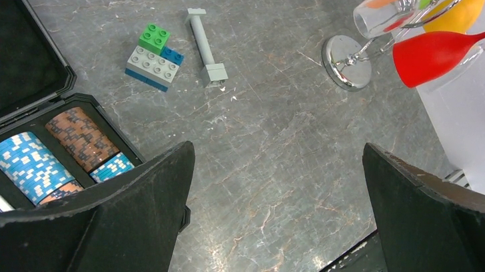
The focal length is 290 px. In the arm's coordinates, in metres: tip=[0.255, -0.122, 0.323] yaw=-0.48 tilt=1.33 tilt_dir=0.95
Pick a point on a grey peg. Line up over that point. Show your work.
Grey peg: pixel (212, 74)
Spot straight below the gripper: (168, 206)
Gap right in the picture ~ 0.033 m
Gap up in the picture ~ 0.205 m
Picture right, in the arm's axes = (cos(yaw), sin(yaw)) = (cos(-0.48), sin(-0.48)) = (0.887, -0.462)
Picture up, in the arm's axes = (-sin(yaw), cos(yaw)) = (0.462, 0.887)
Move = gap right * picture right + gap up * picture up = 0.033 * (0.887, -0.462) + 0.205 * (0.462, 0.887) = (0.124, 0.167) m
Target = tip + move = (0.255, -0.122) + (0.124, 0.167) = (0.379, 0.045) m
Distance to move = sqrt(0.124**2 + 0.167**2) = 0.208 m
Lined up already (within 0.02 m)? 0.208 >= 0.02, so no
